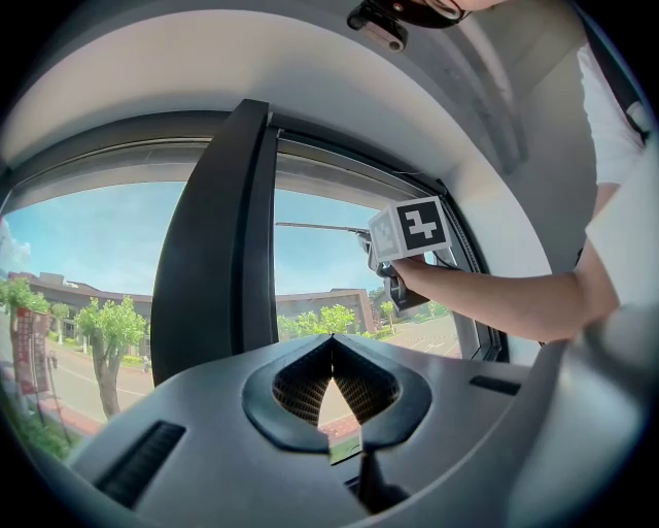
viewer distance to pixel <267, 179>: 23 cm.
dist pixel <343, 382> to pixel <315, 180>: 55 cm.
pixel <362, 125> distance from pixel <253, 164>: 38 cm.
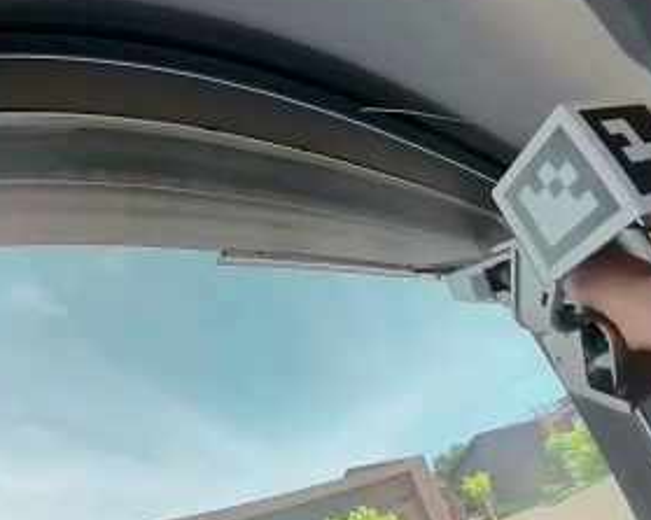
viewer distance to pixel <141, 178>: 39 cm.
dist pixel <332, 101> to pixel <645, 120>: 28 cm.
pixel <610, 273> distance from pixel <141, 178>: 43 cm.
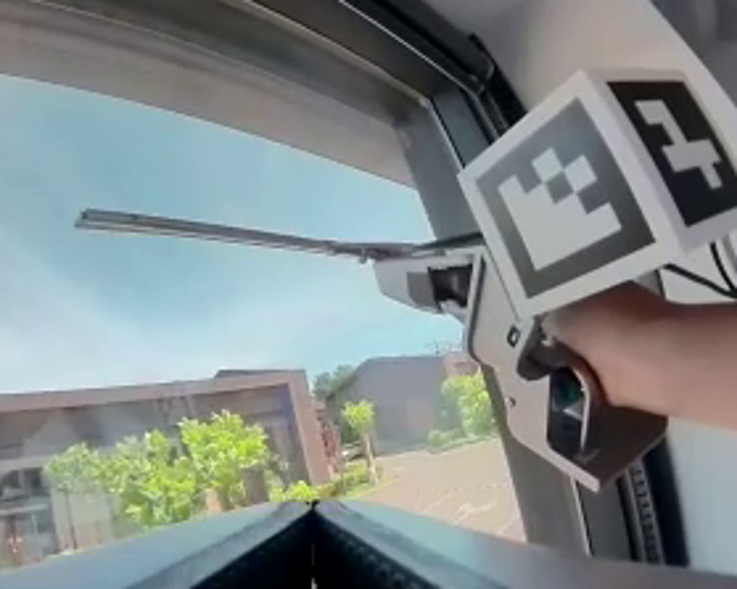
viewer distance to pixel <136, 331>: 30 cm.
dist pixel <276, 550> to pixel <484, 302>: 13 cm.
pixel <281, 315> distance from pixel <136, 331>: 15 cm.
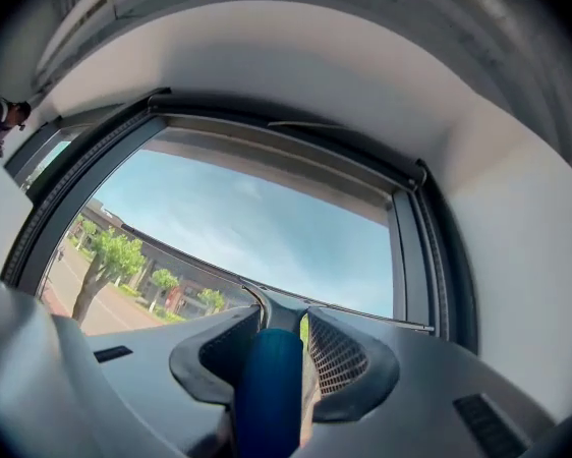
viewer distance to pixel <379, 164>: 30 cm.
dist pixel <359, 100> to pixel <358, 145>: 11 cm.
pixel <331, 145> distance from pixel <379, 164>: 11 cm.
